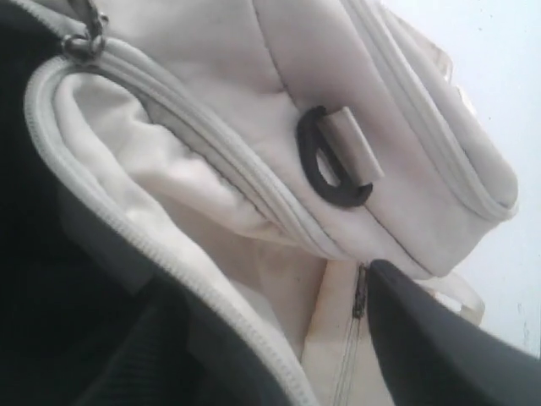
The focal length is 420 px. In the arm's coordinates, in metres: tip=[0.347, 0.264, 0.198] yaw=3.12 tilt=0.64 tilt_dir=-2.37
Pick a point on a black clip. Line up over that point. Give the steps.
Black clip: at (344, 194)
Spot straight below the gripper: (149, 257)
Error right in the image ≈ 0.059 m
Error up in the image ≈ 0.036 m
Image right, in the arm's axes = (cos(yaw), sin(yaw)) = (cos(3.12), sin(3.12)) = (-1.000, 0.022)
Image up, in the arm's axes = (-sin(yaw), cos(yaw)) = (-0.022, -1.000)
Move = error right × image right + error up × image up = 0.059 × (-1.000, 0.022) + 0.036 × (-0.022, -1.000) = (-0.060, -0.035) m
Target = tip + move = (0.347, 0.264) + (-0.060, -0.035) = (0.287, 0.229) m
Distance to move = √((-0.060)² + (-0.035)²) = 0.069 m
Lined up before the move (within 0.02 m)? 0.069 ≥ 0.02, so no
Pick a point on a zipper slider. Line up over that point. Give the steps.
Zipper slider: at (90, 50)
Spot straight below the gripper: (149, 257)
Error right in the image ≈ -0.048 m
Error up in the image ≈ 0.081 m
Image right, in the arm's axes = (cos(yaw), sin(yaw)) = (cos(3.12), sin(3.12)) = (-1.000, 0.022)
Image up, in the arm's axes = (-sin(yaw), cos(yaw)) = (-0.022, -1.000)
Move = error right × image right + error up × image up = -0.048 × (-1.000, 0.022) + 0.081 × (-0.022, -1.000) = (0.046, -0.082) m
Target = tip + move = (0.347, 0.264) + (0.046, -0.082) = (0.393, 0.182) m
Distance to move = √(0.046² + (-0.082)²) = 0.094 m
Lined up before the move (within 0.02 m)? 0.094 ≥ 0.02, so no
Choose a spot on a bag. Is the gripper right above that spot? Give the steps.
Bag: at (353, 156)
Spot straight below the gripper: (149, 257)
Error right in the image ≈ 0.061 m
Error up in the image ≈ 0.053 m
Image right, in the arm's axes = (cos(yaw), sin(yaw)) = (cos(3.12), sin(3.12)) = (-1.000, 0.022)
Image up, in the arm's axes = (-sin(yaw), cos(yaw)) = (-0.022, -1.000)
Move = error right × image right + error up × image up = 0.061 × (-1.000, 0.022) + 0.053 × (-0.022, -1.000) = (-0.062, -0.052) m
Target = tip + move = (0.347, 0.264) + (-0.062, -0.052) = (0.285, 0.212) m
Distance to move = √((-0.062)² + (-0.052)²) = 0.081 m
Lined up (within 0.02 m)? 0.081 ≥ 0.02, so no
